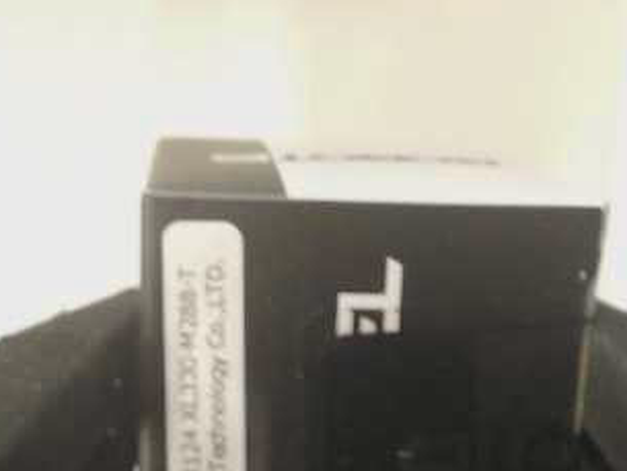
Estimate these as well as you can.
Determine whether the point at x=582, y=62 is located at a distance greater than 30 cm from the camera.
no
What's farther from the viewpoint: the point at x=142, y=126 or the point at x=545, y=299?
the point at x=142, y=126
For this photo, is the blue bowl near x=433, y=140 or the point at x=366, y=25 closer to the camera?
no blue bowl in this image
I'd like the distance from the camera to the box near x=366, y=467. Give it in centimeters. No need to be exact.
14 cm
